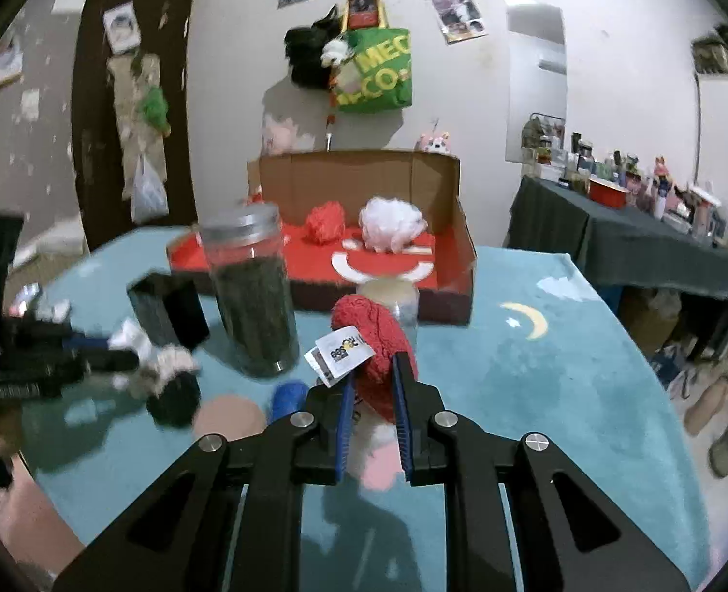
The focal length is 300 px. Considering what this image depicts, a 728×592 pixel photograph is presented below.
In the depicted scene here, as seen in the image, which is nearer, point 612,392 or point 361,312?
point 361,312

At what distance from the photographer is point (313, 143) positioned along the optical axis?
1.280m

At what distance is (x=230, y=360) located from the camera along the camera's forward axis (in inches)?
9.31

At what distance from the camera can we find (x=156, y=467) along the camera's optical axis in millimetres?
138

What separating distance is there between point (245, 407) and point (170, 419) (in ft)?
0.180

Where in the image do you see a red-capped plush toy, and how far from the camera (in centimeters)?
(379, 347), 11.4 centimeters

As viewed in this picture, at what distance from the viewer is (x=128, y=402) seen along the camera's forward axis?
17.9 centimetres

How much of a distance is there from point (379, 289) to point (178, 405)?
0.506ft

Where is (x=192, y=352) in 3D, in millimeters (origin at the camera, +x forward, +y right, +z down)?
(240, -158, 53)

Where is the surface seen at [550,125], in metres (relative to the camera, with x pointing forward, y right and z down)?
(0.980, 0.835, -0.756)

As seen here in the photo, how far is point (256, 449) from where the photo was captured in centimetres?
7.0

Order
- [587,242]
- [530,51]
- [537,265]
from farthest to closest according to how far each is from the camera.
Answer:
[530,51] > [587,242] > [537,265]

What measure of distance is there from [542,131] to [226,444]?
147.2 centimetres

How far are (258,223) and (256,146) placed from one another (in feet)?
4.809

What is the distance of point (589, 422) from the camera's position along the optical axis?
160 millimetres

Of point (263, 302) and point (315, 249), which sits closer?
point (263, 302)

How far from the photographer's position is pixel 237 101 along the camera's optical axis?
1218 millimetres

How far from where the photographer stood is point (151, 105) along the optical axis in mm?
943
